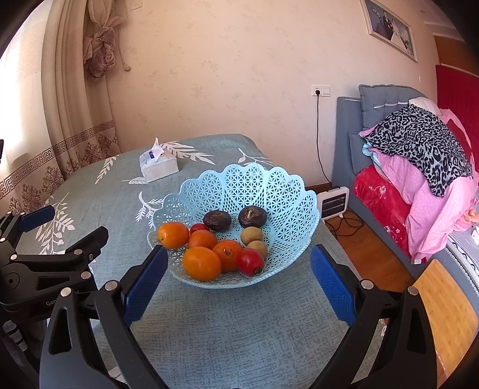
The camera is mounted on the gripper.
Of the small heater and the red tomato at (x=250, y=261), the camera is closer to the red tomato.
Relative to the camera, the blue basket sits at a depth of 9.6 inches.
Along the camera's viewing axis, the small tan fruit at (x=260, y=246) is 8.0 inches out.
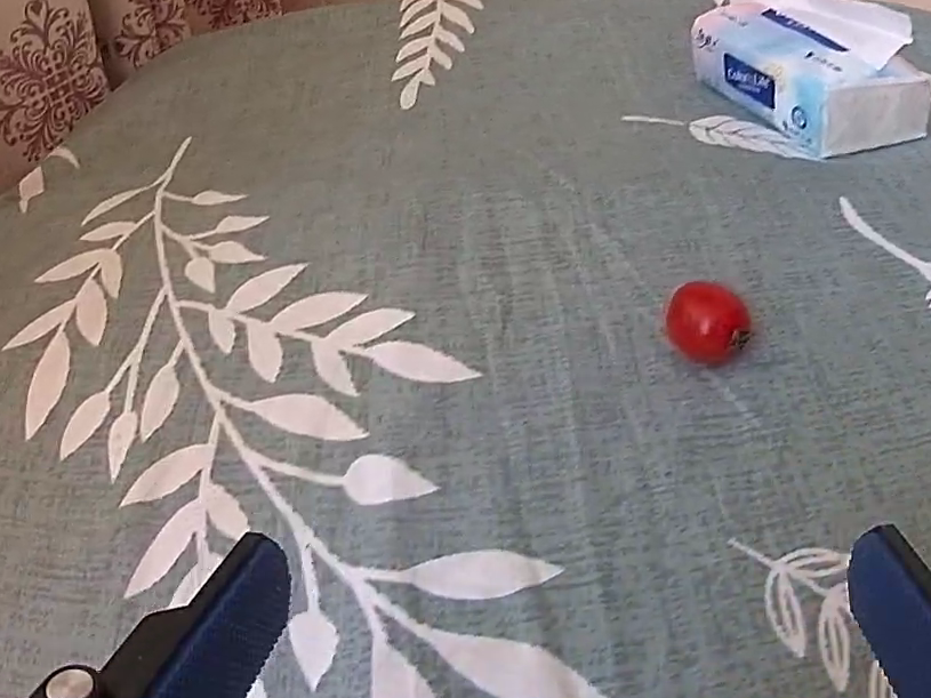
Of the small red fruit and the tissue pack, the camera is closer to the small red fruit.
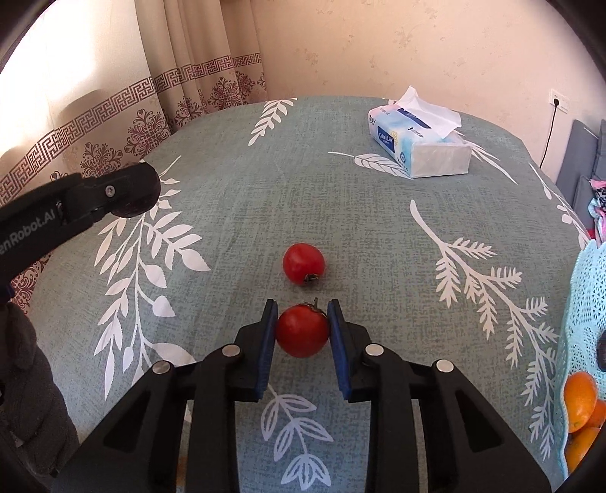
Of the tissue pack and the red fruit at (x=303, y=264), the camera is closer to the red fruit.
